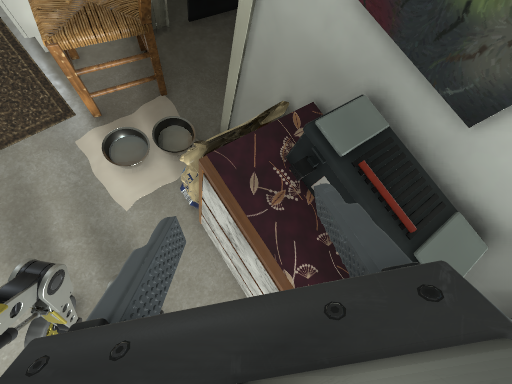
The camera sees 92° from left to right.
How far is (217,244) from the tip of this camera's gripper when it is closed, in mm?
1000

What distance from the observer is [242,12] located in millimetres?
770

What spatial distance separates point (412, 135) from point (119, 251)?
4.044 ft

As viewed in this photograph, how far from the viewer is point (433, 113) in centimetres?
48.0

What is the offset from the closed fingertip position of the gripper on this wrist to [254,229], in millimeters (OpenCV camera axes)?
(2, 71, 410)

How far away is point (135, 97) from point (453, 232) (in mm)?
1560

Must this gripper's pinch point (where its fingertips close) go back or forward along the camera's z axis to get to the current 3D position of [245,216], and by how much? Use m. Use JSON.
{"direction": "forward", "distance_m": 0.415}

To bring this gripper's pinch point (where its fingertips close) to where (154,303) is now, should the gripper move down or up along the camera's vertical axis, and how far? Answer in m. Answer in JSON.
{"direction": "down", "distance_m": 0.034}

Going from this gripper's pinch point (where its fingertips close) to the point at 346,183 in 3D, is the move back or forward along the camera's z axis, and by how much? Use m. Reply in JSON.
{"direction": "forward", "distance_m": 0.332}

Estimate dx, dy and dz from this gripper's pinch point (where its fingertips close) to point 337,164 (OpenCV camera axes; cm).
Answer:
(16.5, -6.8, 33.2)

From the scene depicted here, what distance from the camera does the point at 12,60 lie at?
52.42 inches

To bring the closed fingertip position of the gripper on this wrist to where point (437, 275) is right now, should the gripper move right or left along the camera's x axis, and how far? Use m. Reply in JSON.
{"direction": "right", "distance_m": 0.047}

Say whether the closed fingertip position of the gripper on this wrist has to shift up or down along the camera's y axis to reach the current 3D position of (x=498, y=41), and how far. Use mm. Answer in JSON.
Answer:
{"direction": "up", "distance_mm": 224}

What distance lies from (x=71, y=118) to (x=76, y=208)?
1.634ft

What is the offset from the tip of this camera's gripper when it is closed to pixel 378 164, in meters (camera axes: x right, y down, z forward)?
(0.255, -0.070, 0.353)

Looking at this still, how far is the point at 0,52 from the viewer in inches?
52.39

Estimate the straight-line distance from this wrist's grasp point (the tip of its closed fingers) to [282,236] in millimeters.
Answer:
433

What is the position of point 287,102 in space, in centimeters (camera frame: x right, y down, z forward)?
(10.4, -29.6, 81.8)

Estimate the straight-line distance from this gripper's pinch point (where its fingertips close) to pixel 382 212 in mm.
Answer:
404

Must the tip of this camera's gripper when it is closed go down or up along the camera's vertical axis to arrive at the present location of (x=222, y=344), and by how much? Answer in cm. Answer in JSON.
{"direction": "down", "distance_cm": 1.9}
